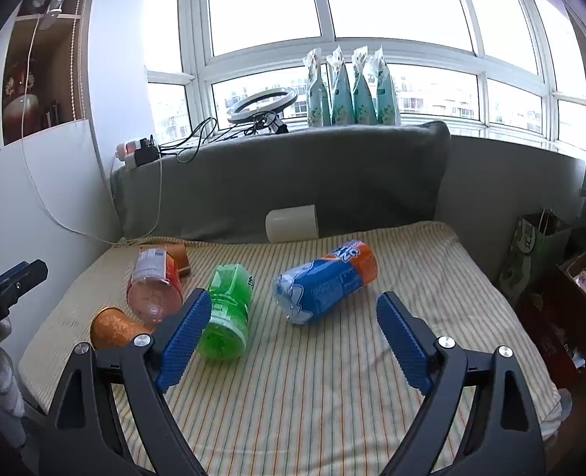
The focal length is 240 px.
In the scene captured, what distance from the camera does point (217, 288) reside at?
0.877ft

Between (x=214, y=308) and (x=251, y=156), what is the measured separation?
32.3 centimetres

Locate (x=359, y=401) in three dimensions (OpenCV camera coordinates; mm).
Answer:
(61, 153, 176)

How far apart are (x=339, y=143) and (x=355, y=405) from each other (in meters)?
0.417

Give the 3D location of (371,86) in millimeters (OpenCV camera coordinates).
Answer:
(213, -408, 519)

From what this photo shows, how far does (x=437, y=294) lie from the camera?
0.268 metres

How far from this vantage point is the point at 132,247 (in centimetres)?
52.2

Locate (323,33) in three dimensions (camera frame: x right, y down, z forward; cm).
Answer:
(15.2, -101.7, 84.2)

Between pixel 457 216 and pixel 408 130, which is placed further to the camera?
pixel 457 216

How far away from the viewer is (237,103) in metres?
0.760

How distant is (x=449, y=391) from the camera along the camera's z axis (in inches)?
1.80

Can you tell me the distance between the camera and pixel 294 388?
0.199 metres

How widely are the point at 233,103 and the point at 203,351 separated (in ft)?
4.125

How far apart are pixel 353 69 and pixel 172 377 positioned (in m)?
0.703

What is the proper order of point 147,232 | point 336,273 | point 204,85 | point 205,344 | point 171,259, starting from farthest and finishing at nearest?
1. point 204,85
2. point 147,232
3. point 171,259
4. point 336,273
5. point 205,344

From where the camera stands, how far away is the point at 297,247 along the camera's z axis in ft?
1.420

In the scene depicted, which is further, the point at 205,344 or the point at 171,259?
the point at 171,259

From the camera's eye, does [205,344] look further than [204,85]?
No

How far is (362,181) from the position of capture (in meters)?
0.446

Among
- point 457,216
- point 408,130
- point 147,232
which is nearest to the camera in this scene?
point 408,130

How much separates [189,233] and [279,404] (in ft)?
1.505

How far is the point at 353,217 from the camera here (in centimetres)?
48.2

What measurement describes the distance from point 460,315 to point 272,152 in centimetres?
42.1
